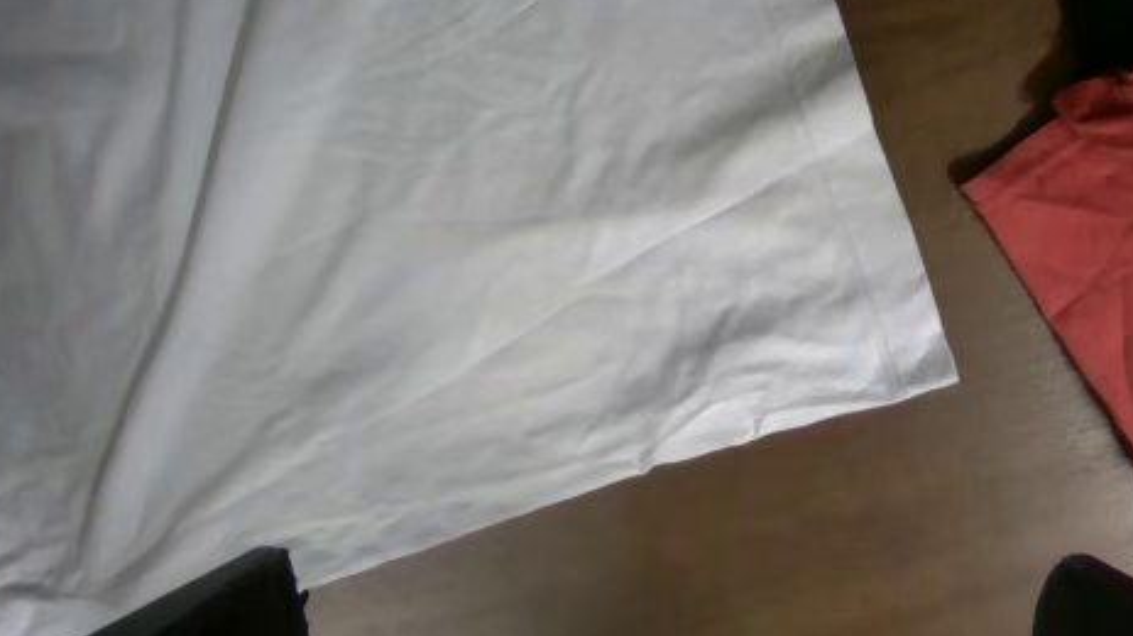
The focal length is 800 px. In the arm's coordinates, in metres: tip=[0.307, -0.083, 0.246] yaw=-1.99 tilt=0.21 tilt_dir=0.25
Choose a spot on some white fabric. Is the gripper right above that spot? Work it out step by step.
White fabric: pixel (400, 228)
Going straight down, the gripper lands at: (750, 232)
Offset right in the image: about -0.159 m
Offset up in the image: about -0.003 m
Image right, in the arm's axes = (cos(yaw), sin(yaw)) = (cos(-1.99), sin(-1.99)) = (-0.407, -0.913)
Image up, in the arm's axes = (-sin(yaw), cos(yaw)) = (0.913, -0.407)
Move = offset right * image right + offset up * image up = -0.159 * (-0.407, -0.913) + (-0.003) * (0.913, -0.407) = (0.062, 0.146) m
Goal = tip + move = (0.307, -0.083) + (0.062, 0.146) = (0.369, 0.063) m
Distance to move = sqrt(0.062^2 + 0.146^2) = 0.159 m
Lined up (within 0.02 m)? 0.159 >= 0.02, so no
